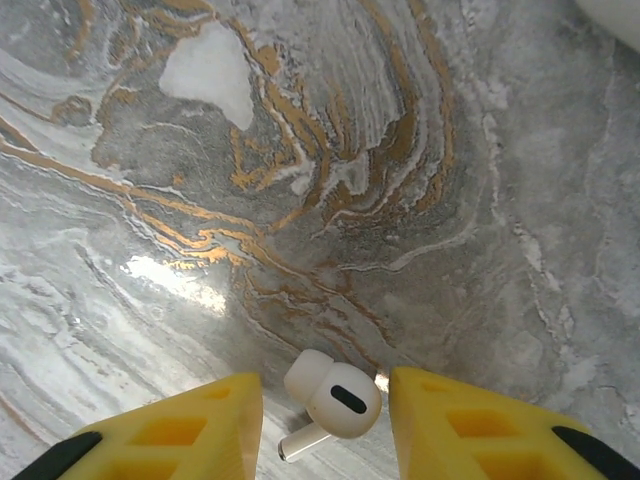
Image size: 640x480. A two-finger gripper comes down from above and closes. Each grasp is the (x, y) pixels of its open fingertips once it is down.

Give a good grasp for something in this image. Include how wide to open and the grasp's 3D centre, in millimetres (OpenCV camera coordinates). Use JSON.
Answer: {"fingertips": [[304, 436], [367, 320]], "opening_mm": 36, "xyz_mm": [3, 34, 93]}

